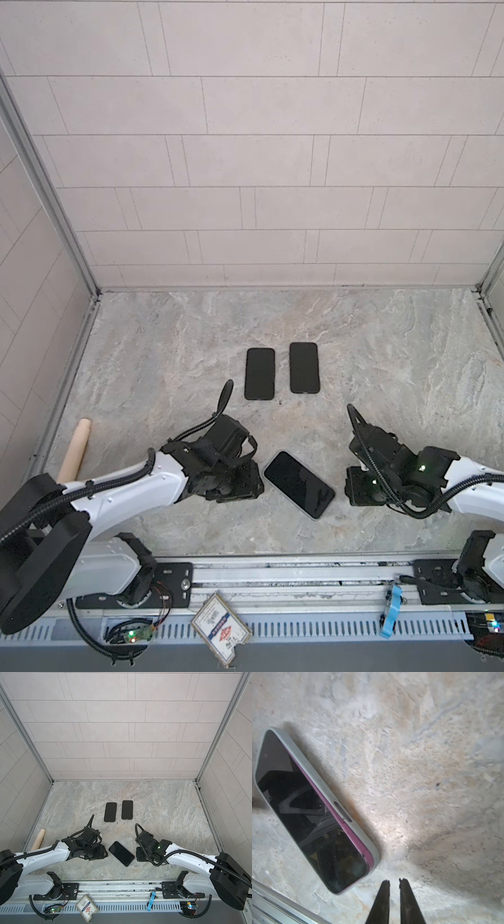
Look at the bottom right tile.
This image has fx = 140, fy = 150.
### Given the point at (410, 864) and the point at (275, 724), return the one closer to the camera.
The point at (410, 864)

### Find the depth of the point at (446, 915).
About 10.2 centimeters

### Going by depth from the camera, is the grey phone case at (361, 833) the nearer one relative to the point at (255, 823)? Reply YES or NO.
YES

